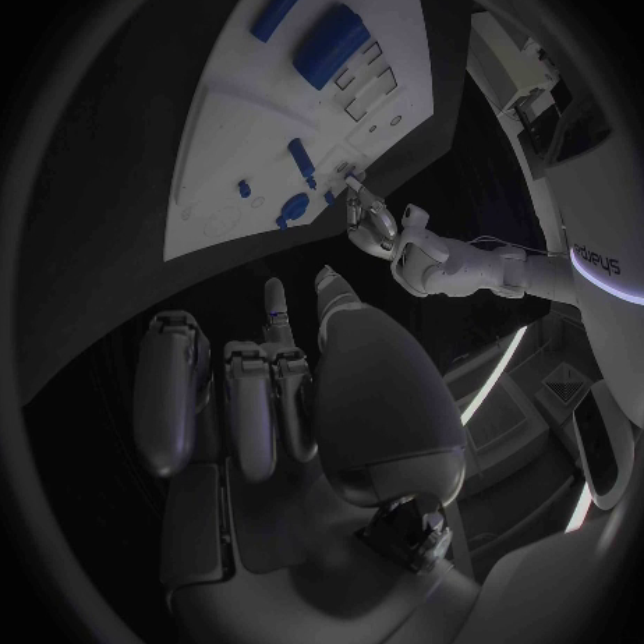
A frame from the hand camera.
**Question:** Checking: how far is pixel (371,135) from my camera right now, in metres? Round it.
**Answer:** approximately 0.22 m

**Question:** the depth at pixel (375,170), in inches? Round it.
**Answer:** approximately 15 in

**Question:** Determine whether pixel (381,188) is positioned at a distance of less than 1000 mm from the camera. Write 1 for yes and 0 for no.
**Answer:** 1

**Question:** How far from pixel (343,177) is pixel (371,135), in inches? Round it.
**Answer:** approximately 4 in

